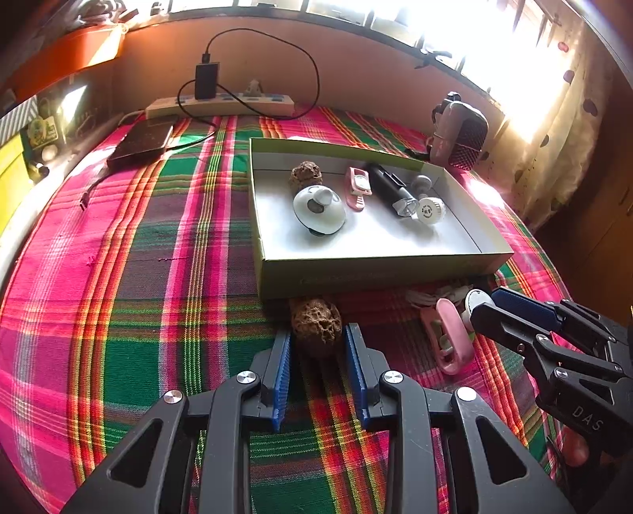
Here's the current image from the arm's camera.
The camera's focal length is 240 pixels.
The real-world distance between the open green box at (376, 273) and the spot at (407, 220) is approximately 11cm.
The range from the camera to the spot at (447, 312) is 13cm.
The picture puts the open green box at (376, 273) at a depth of 14cm.
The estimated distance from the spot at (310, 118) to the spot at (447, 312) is 38cm.
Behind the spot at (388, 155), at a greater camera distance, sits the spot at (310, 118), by 13cm.
